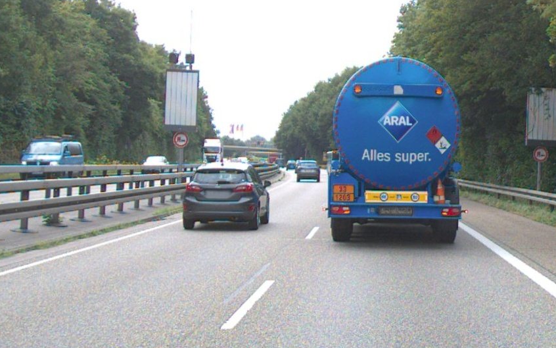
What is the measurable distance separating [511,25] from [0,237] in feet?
76.3

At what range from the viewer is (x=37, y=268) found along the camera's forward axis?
1569cm

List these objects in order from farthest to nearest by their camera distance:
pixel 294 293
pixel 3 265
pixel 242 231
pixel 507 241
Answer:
pixel 242 231
pixel 507 241
pixel 3 265
pixel 294 293

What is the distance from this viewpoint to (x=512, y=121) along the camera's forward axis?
178ft

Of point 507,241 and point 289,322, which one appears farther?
point 507,241

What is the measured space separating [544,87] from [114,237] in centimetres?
2495

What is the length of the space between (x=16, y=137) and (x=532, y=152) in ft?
134

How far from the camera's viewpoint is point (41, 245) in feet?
62.9

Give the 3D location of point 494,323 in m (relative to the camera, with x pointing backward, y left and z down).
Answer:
(-10.14, -2.09, 1.39)

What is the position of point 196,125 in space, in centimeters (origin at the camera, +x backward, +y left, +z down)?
(-4312, 322, -186)

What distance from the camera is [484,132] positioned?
67.8 meters

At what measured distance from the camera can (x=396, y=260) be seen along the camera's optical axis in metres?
17.1

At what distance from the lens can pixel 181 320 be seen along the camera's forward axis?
10464 millimetres

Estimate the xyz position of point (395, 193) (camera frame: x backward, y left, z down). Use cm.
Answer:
(-2129, -235, 37)

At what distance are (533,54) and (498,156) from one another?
2066 cm

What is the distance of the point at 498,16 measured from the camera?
39.9 meters

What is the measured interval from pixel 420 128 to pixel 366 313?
8208 millimetres

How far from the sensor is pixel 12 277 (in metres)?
14.5

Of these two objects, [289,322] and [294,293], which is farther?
[294,293]

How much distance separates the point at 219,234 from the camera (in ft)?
75.5

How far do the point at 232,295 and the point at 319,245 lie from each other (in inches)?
293

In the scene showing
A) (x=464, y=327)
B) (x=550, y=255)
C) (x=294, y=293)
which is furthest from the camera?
(x=550, y=255)
